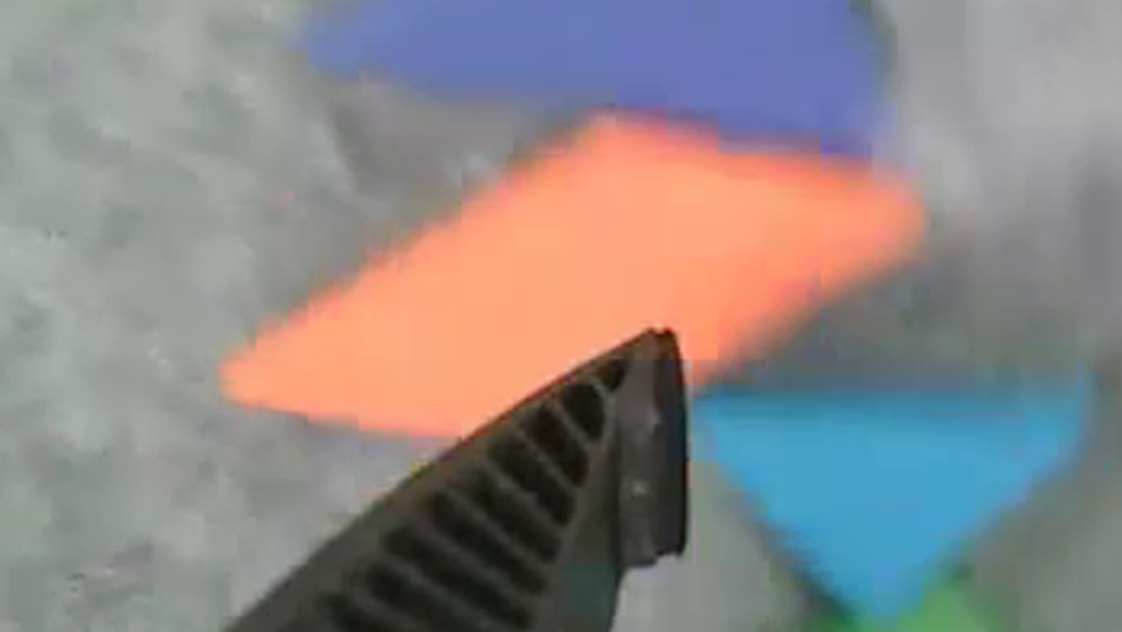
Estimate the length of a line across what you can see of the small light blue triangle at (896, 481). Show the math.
Actual size ≈ 2.7 cm
Edge pixels: (893, 388), (902, 609)
Size in pixels = sqrt((902 - 893)^2 + (609 - 388)^2) = 221 px
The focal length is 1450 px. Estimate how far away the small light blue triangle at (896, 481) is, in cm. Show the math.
Depth = focal length * actual size / size in pixels = 1450 * 2.7 / 221 = 17.7 cm
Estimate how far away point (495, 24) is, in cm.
14.9
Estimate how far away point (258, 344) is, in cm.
15.9
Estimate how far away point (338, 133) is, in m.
0.156
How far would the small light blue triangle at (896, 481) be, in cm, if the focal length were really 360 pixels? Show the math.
Depth = focal length * actual size / size in pixels = 360 * 2.7 / 221 = 4.4 cm
